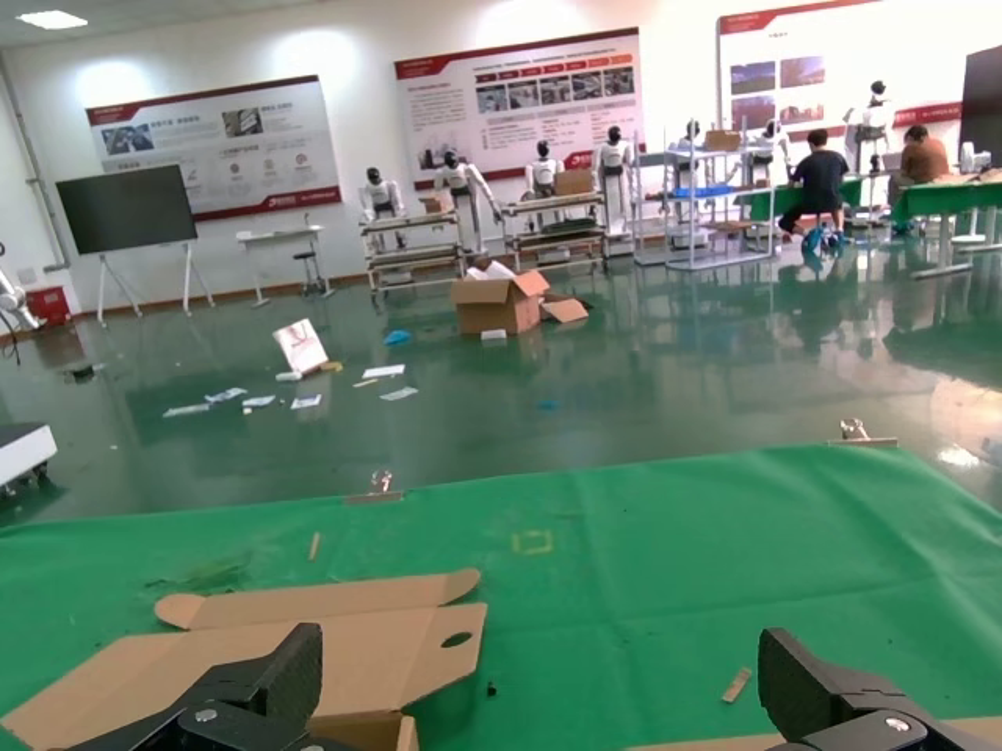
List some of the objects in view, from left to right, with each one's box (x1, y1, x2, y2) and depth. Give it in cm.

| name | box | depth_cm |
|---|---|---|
| brown cardboard box | [0, 570, 487, 751] | 47.7 |
| red box | [25, 286, 70, 325] | 663.8 |
| black television screen | [56, 166, 197, 255] | 670.3 |
| wall poster board | [88, 77, 341, 221] | 672.9 |
| white paper bag | [274, 319, 329, 374] | 395.8 |
| black stool | [293, 250, 333, 297] | 722.6 |
| white humanoid robot | [360, 167, 405, 252] | 703.1 |
| wall poster board | [396, 28, 643, 189] | 694.4 |
| white humanoid robot | [434, 150, 501, 253] | 706.3 |
| brown cardboard box | [451, 271, 550, 335] | 434.6 |
| white humanoid robot | [524, 141, 565, 228] | 707.6 |
| brown cardboard box | [556, 169, 593, 196] | 686.9 |
| white humanoid robot | [592, 127, 634, 235] | 696.4 |
| brown cardboard box | [705, 130, 741, 152] | 625.5 |
| wall poster board | [719, 0, 997, 141] | 631.5 |
| white humanoid robot | [844, 81, 896, 174] | 641.3 |

